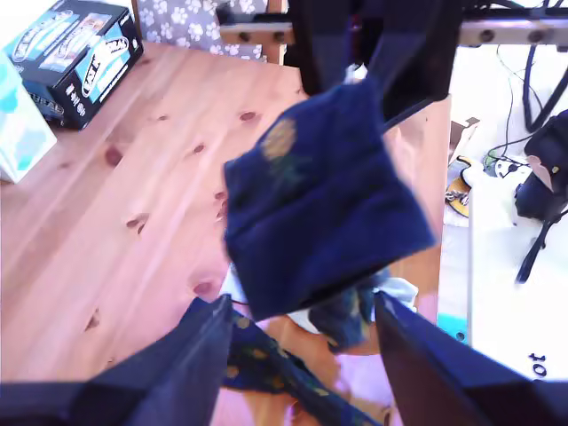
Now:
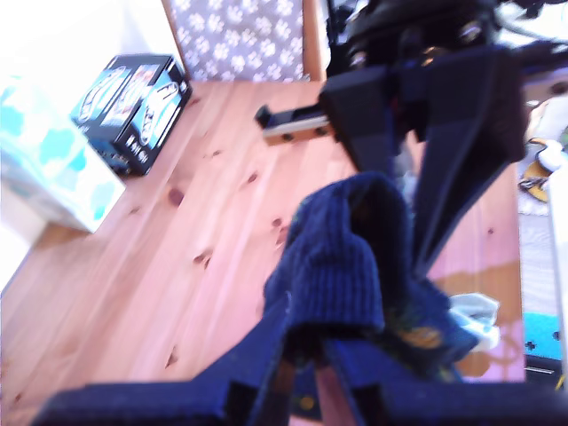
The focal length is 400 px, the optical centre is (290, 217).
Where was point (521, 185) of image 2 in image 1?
[445, 198]
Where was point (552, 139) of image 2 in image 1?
[476, 159]
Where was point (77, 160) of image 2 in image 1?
[7, 100]
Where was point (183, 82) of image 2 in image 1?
[134, 40]
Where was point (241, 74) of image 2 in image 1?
[198, 43]
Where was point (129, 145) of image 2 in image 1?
[69, 94]
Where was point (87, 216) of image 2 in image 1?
[10, 164]
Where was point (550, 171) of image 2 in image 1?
[470, 187]
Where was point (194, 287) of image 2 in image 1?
[125, 251]
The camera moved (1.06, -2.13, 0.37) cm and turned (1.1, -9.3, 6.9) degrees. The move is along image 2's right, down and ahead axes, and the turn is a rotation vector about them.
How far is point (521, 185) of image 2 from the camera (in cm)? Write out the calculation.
Match in image 1: (445, 198)
Lens distortion: small
With the camera's turn undone = (445, 198) rotated by (-1.1, 9.3, -6.9) degrees = (522, 180)
Shift in y = 180 - 185 = -5 px, too small to triangulate
Depth ≈ 137.4 cm
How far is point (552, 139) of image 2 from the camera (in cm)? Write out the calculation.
Match in image 1: (476, 159)
Lens distortion: small
With the camera's turn undone = (476, 159) rotated by (-1.1, 9.3, -6.9) degrees = (552, 134)
Shift in y = 134 - 139 = -5 px, too small to triangulate
Depth ≈ 144.5 cm
